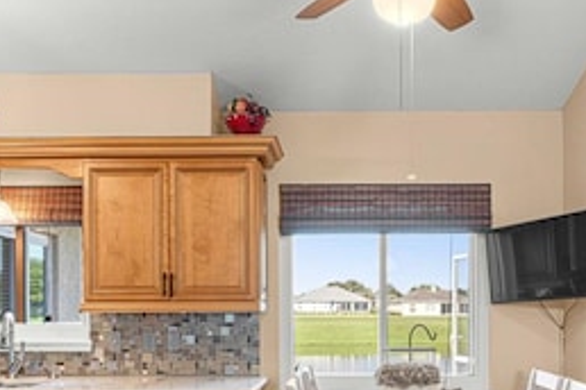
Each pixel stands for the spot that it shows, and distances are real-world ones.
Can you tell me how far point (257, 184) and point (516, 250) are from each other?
1.48m

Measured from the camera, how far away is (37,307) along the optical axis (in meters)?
4.48

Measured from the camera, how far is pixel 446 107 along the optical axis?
447 cm

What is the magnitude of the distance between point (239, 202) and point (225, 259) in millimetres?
309

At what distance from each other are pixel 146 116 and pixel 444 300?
6.66 ft

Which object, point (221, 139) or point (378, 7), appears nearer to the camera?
point (378, 7)

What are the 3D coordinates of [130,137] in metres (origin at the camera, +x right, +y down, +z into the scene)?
(-0.86, -0.29, 4.17)

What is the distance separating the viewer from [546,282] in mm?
3920

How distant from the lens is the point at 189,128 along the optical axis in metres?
4.24

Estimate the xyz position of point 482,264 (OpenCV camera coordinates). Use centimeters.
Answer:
(115, 42, 448)

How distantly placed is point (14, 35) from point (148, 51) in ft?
2.16

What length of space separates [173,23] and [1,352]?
213cm

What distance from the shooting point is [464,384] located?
4347 millimetres

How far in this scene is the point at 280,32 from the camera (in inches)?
155

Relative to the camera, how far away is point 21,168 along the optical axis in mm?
4428

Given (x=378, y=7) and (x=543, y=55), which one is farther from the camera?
(x=543, y=55)

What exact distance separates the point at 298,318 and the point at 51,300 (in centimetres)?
146

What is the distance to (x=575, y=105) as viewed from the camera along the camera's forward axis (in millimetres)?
4217

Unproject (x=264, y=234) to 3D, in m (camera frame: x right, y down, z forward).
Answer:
(-0.16, 0.24, 4.35)

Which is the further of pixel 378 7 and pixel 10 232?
pixel 10 232

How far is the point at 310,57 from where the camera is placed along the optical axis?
162 inches
